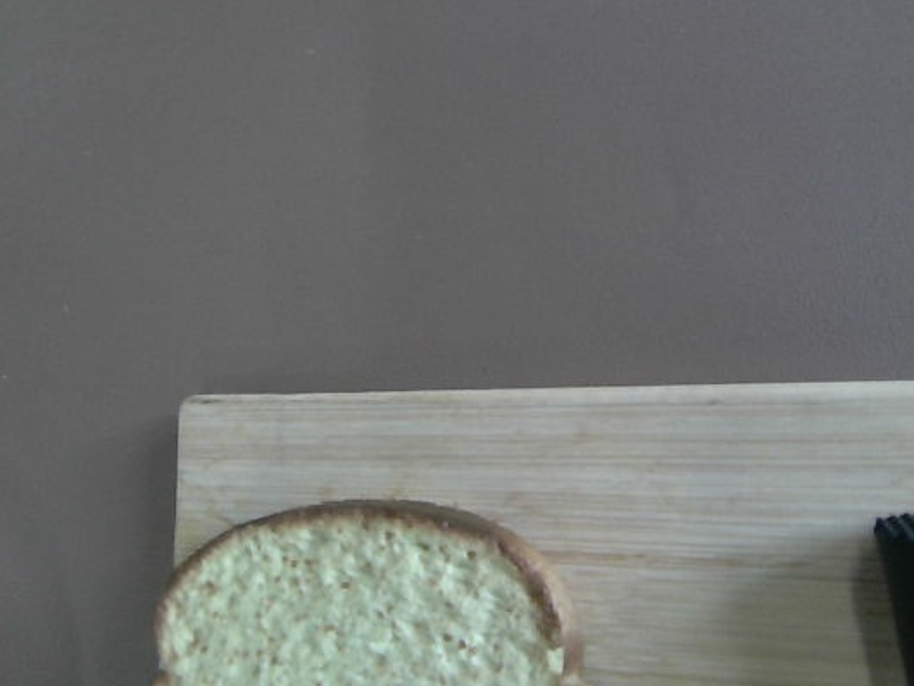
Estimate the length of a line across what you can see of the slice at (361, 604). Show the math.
True span: about 10.3 cm
Endpoints: (159, 604), (568, 604)
Span in pixels = 568 - 159 = 409 px
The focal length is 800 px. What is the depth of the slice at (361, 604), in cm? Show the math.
Depth = focal length * true span / span in pixels = 800 * 10.3 / 409 = 20.1 cm
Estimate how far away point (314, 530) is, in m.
0.19
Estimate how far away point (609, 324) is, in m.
0.21
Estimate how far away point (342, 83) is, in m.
0.24
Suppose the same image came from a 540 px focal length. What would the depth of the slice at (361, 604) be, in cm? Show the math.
Depth = focal length * true span / span in pixels = 540 * 10.3 / 409 = 13.6 cm
